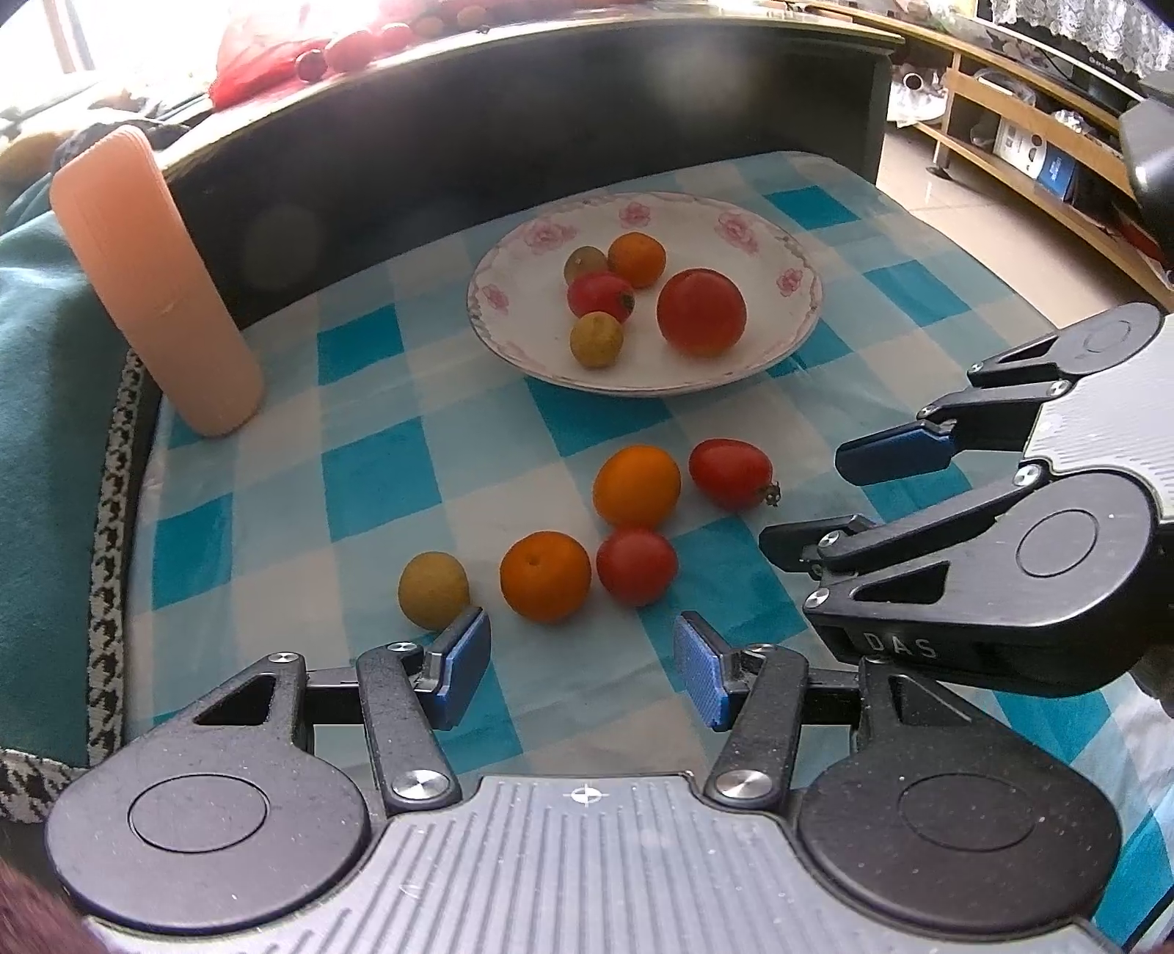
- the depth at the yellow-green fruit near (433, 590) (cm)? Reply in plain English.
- The z-distance from the camera to the yellow-green fruit near (433, 590) is 18.8 centimeters.
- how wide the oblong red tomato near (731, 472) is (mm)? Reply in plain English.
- The estimated width of the oblong red tomato near (731, 472) is 33 millimeters.
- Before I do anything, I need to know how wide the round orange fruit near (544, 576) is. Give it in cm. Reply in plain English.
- Width-wise, the round orange fruit near (544, 576) comes in at 3.2 centimeters.
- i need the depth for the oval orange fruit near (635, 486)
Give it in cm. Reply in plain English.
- The estimated depth of the oval orange fruit near (635, 486) from the camera is 20.0 centimeters.
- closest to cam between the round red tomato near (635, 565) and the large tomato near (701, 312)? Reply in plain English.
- In this photo, of the round red tomato near (635, 565) and the large tomato near (701, 312), the one closer to the camera is the round red tomato.
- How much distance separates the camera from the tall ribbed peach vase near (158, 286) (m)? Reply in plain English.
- The tall ribbed peach vase near (158, 286) sits 0.191 meters from the camera.
